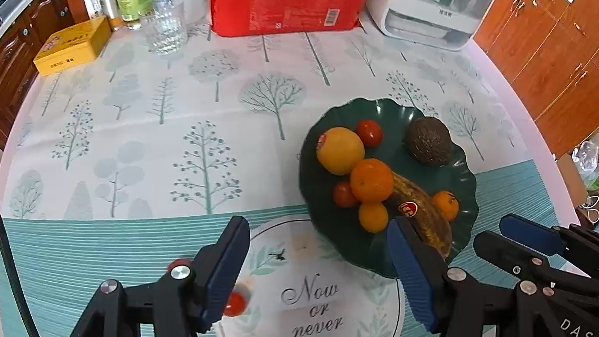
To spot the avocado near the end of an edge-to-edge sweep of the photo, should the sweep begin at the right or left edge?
left
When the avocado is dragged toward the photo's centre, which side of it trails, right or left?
right
